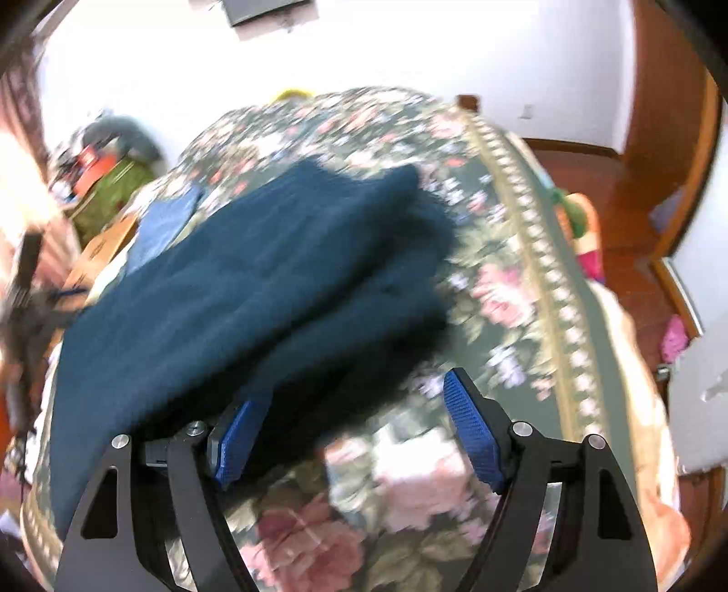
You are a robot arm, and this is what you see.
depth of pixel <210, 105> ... 41.9 inches
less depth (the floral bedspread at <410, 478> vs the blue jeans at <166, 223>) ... The floral bedspread
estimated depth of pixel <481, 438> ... 2.9 inches
